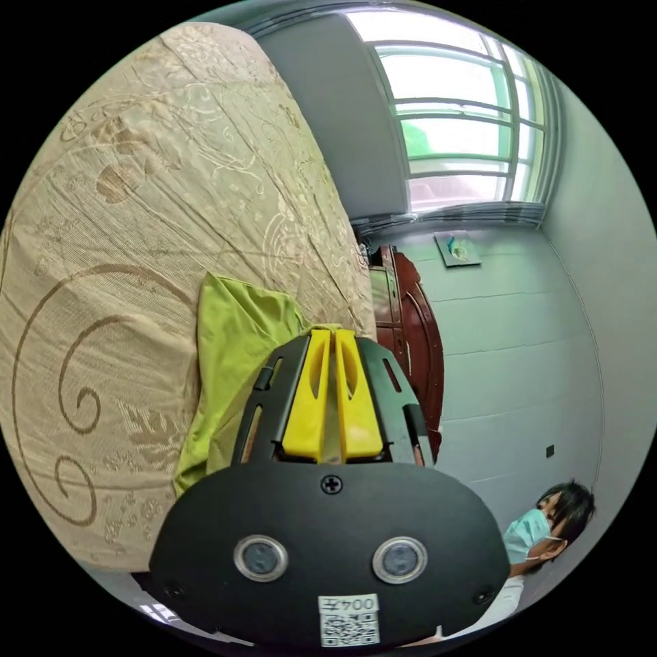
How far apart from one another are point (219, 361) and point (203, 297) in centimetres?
11.3

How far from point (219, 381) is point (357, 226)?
8.872ft

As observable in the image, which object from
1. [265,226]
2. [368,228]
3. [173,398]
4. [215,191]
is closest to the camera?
[173,398]

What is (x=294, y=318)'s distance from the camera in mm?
579

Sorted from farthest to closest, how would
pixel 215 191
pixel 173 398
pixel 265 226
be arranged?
1. pixel 265 226
2. pixel 215 191
3. pixel 173 398

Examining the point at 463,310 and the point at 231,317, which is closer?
the point at 231,317

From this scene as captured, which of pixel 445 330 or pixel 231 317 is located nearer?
pixel 231 317

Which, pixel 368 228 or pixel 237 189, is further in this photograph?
pixel 368 228

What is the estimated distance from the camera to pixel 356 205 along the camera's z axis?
88.60 inches

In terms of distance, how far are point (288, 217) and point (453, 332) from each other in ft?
6.559

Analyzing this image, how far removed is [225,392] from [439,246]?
2.908m

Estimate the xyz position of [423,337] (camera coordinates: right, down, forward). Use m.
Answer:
(0.953, 0.015, 1.859)

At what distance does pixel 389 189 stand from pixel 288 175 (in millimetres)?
2035

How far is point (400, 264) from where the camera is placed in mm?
2288

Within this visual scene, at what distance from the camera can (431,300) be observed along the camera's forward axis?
2105mm

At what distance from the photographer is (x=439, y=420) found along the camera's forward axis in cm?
152.4

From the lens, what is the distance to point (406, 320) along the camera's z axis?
1986 mm

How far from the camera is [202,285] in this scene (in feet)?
0.968

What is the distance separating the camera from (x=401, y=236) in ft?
8.430

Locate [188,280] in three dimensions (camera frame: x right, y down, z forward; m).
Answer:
(-0.241, -0.092, 0.267)

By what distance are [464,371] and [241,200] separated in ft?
7.156

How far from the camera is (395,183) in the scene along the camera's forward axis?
6.206 feet

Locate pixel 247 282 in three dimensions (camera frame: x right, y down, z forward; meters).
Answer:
(-0.190, -0.119, 0.406)
